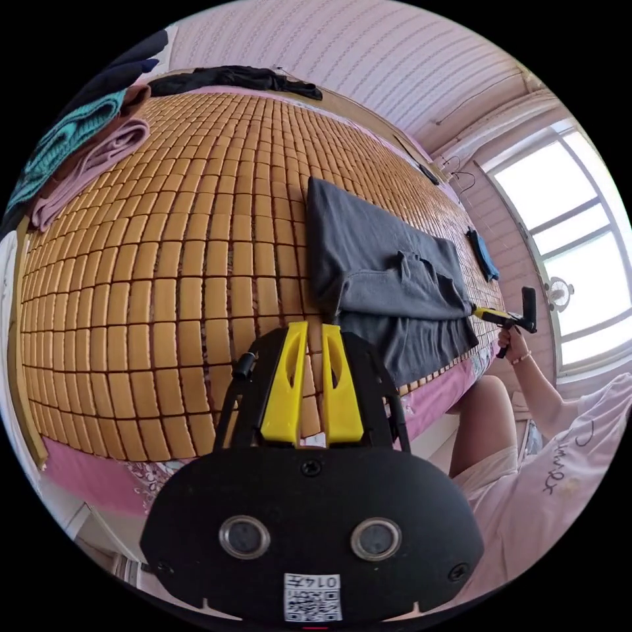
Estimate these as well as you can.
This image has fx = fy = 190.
Point to the bamboo mat, then give the depth in centimeters. If something is missing from the image, reply absent. -> [164, 263], 13.1 centimetres
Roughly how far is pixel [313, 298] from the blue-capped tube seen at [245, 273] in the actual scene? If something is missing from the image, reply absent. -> absent
Checking: how far is pixel [299, 196] from my camera right now? -> 22.5 centimetres
Say the depth of pixel [209, 341]. -> 14.1 centimetres
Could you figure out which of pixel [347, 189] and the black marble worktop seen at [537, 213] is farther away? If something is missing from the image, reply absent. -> absent
